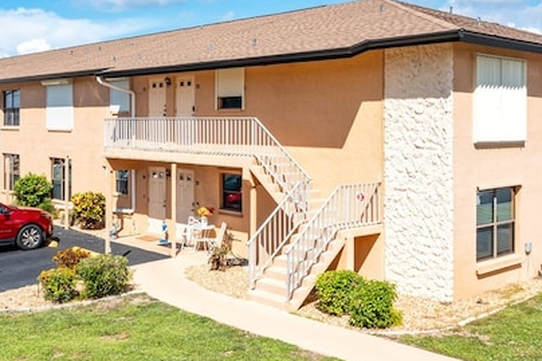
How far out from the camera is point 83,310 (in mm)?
11222

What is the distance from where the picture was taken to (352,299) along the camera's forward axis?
10551 mm

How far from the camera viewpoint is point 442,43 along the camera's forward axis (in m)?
11.5

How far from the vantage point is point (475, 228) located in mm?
12356

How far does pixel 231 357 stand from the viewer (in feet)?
28.4

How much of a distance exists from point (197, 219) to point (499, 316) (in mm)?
9149

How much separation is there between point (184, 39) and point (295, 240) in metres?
12.6

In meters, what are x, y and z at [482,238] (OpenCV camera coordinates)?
(4.60, 1.25, 12.75)

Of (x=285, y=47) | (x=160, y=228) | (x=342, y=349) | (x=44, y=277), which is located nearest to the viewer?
(x=342, y=349)

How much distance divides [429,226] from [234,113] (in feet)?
21.8

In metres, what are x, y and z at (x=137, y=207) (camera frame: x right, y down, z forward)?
(-4.57, 0.91, 19.84)

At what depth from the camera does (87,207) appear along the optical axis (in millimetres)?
20159

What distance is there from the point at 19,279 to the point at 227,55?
24.9 ft

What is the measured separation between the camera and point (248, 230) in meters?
16.1

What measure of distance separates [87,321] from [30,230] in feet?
25.6

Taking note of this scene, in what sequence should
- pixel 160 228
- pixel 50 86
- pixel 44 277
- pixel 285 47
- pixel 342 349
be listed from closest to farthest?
1. pixel 342 349
2. pixel 44 277
3. pixel 285 47
4. pixel 160 228
5. pixel 50 86

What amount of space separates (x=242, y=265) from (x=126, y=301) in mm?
4033

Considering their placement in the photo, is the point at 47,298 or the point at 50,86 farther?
the point at 50,86

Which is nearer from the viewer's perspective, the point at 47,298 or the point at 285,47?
the point at 47,298

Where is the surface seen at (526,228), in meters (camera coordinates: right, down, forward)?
(5.97, 1.12, 13.68)

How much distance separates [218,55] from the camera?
15.7 m

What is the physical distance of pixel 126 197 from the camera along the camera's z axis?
66.2 ft

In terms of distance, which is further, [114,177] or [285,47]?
[114,177]
